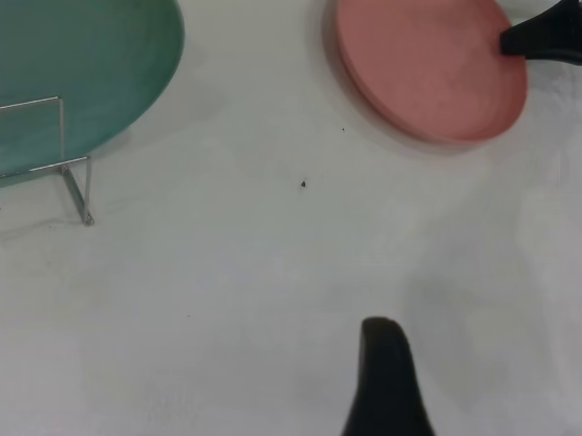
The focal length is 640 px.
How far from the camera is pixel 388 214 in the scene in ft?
1.706

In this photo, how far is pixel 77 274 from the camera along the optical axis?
401 mm

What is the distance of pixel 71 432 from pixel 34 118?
18.1 centimetres

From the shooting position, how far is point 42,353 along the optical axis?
1.238 feet

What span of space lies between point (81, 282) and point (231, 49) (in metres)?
0.224

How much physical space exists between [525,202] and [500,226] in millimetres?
44

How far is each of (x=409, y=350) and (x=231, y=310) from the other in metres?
0.143

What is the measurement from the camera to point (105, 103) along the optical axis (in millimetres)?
375

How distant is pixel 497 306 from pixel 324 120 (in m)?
0.209

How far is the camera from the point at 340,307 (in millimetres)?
470

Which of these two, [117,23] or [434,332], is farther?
[434,332]

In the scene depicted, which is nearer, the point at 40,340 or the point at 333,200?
the point at 40,340

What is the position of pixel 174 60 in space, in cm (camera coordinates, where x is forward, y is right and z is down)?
(35.2, -6.4, -8.7)

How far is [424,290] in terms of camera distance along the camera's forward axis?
0.508 meters

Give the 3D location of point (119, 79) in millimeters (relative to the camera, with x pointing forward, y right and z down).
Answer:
(365, -98, -79)

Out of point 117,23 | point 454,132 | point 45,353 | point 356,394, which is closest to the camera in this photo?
point 356,394

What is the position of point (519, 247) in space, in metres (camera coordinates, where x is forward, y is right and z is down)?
(0.567, 0.199, 0.026)

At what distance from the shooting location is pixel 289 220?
479mm

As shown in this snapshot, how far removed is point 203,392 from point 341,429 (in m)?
0.335

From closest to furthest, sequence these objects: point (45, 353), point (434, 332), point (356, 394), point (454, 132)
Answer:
point (356, 394) → point (45, 353) → point (434, 332) → point (454, 132)

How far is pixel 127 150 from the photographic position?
1.459 ft

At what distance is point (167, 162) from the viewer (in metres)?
0.454

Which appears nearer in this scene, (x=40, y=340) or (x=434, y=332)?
(x=40, y=340)
